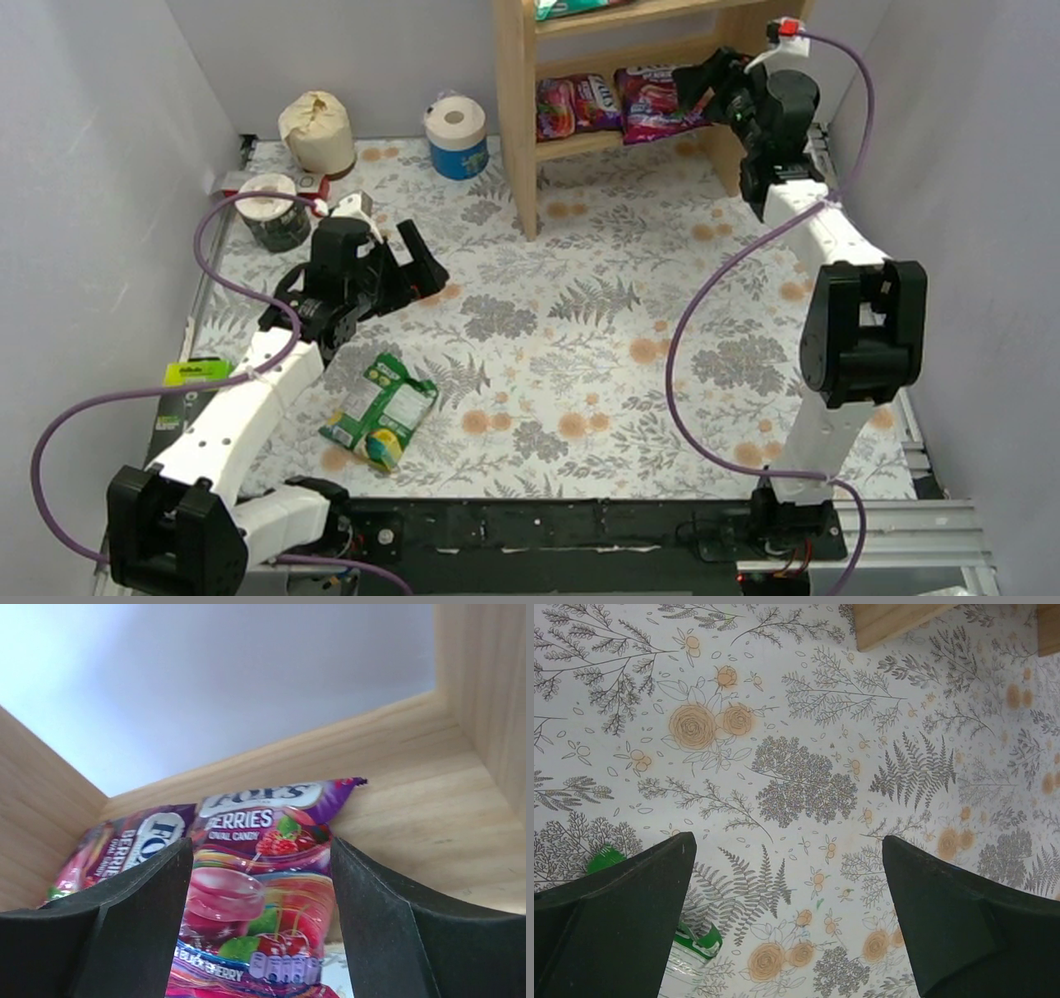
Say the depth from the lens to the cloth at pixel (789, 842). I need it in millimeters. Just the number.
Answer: 326
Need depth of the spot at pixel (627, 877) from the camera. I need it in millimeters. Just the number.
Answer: 91
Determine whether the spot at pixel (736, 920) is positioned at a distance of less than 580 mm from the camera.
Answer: yes
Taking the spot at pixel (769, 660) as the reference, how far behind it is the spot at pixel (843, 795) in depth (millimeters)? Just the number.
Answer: 50
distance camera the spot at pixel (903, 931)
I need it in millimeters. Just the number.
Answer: 124
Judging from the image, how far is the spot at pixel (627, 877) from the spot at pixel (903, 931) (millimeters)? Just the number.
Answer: 100
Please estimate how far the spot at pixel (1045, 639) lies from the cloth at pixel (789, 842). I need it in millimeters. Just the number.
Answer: 548
